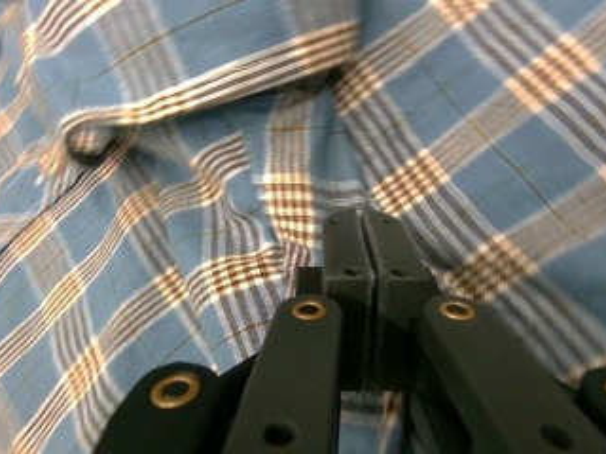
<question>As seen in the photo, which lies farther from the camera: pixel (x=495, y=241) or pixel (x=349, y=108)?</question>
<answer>pixel (x=349, y=108)</answer>
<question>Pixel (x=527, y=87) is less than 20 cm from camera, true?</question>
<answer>yes</answer>
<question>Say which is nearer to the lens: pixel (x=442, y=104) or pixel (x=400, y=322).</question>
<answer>pixel (x=400, y=322)</answer>
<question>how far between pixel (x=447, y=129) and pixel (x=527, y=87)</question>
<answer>2.7 cm</answer>
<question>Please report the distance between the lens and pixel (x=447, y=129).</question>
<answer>13.9 cm</answer>
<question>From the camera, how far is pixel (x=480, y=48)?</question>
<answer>13.7 cm</answer>
